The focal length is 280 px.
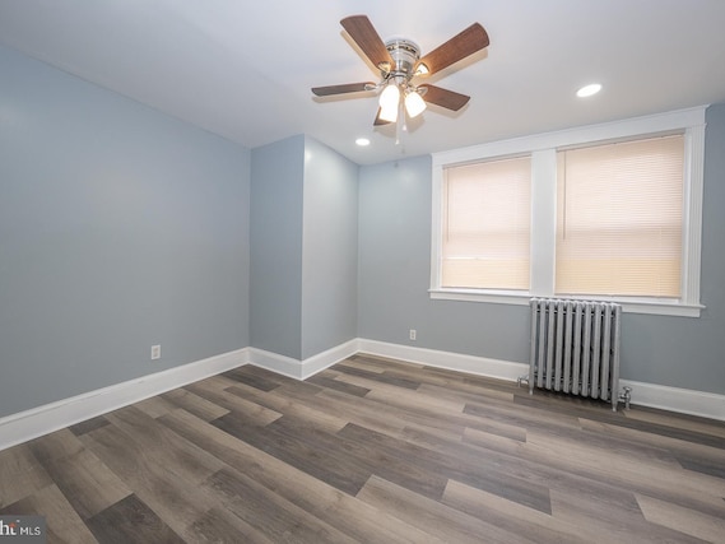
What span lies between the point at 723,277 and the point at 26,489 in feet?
15.6

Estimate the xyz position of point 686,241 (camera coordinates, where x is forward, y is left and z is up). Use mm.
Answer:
(2231, -2670, 253)

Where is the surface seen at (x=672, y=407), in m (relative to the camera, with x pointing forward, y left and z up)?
(2.25, -2.58, -1.12)

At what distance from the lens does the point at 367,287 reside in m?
3.66

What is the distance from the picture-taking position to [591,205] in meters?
2.56

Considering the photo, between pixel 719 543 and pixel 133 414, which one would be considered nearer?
pixel 719 543

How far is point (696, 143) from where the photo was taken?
218 cm

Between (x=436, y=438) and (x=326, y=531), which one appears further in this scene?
(x=436, y=438)

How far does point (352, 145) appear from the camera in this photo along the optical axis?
3.06 metres

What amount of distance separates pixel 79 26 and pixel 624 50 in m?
3.14

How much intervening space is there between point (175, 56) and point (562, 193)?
3.33 m

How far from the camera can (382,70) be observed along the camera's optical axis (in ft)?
4.99

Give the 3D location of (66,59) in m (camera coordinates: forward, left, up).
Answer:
(1.84, 1.94, 1.40)

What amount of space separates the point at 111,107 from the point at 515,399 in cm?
414

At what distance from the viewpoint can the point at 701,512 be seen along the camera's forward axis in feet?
4.34

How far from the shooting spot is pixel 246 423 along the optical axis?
2.08m

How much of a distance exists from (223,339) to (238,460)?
1606 millimetres

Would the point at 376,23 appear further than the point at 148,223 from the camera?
No

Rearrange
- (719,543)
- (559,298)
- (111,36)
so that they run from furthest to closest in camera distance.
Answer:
(559,298)
(111,36)
(719,543)

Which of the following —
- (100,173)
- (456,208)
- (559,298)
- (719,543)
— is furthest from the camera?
(456,208)

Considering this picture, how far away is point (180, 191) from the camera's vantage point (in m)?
2.63

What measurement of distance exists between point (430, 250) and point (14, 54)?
3542 mm

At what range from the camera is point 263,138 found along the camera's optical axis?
2.94 m
